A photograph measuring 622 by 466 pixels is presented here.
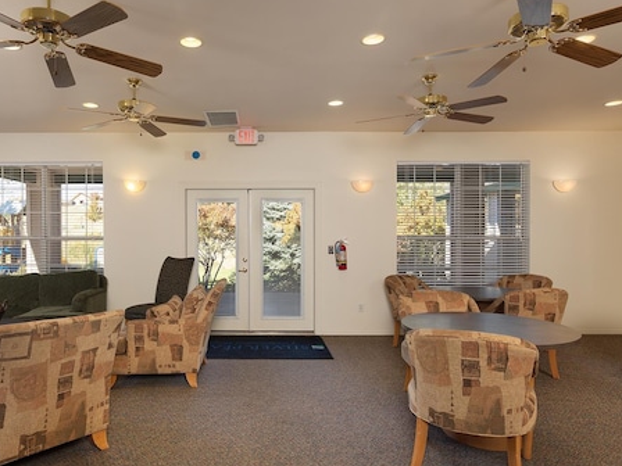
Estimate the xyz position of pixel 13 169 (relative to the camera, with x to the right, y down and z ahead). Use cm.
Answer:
(-421, -90, 526)

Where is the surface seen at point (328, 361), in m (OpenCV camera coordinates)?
(0.17, 1.44, 4.55)

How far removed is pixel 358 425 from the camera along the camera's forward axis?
302 centimetres

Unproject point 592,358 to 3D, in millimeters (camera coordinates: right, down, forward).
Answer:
(3068, 1402, 4916)

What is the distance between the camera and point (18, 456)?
202 centimetres

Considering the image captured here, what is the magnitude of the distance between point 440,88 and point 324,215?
7.21ft

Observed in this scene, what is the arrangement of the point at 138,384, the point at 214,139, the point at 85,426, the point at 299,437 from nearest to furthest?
the point at 85,426 < the point at 299,437 < the point at 138,384 < the point at 214,139

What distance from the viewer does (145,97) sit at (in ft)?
13.5

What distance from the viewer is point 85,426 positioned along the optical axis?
230 centimetres

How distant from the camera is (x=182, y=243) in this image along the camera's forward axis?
5.49 m

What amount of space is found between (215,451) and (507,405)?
1732mm

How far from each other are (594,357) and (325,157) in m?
3.91

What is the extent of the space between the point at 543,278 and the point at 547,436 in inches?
106

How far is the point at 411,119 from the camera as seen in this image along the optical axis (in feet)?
17.2

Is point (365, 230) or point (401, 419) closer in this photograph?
point (401, 419)

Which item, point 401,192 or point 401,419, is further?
point 401,192

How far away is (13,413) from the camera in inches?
77.0

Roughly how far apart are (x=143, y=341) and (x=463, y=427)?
8.28ft

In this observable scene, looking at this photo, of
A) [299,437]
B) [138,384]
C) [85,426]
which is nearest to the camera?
[85,426]

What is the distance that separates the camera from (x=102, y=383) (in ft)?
7.76

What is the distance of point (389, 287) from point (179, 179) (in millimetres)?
3177

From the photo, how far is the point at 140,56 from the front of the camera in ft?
10.2

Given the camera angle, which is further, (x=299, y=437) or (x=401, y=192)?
(x=401, y=192)
